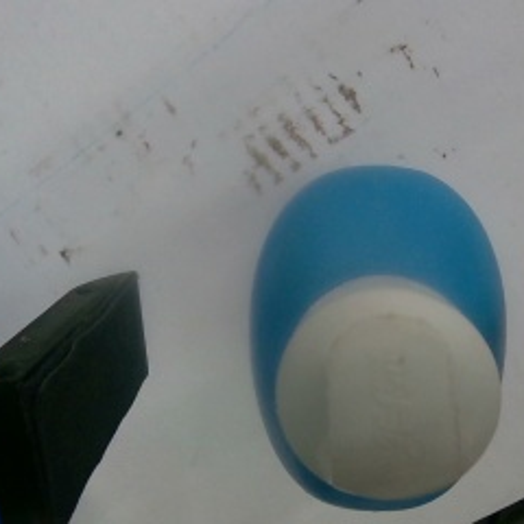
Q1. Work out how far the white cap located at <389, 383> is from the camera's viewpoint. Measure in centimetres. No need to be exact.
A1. 6

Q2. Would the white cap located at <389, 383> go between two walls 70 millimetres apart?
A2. yes

